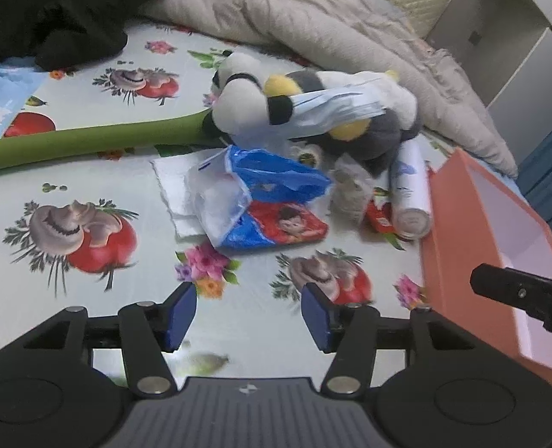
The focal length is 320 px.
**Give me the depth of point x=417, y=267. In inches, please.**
16.1 inches

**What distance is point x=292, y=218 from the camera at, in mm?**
335 millimeters

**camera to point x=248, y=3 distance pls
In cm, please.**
52.8 centimeters

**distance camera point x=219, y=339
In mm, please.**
247 millimeters

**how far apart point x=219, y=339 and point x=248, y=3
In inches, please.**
23.7 inches

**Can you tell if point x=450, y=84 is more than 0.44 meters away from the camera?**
yes

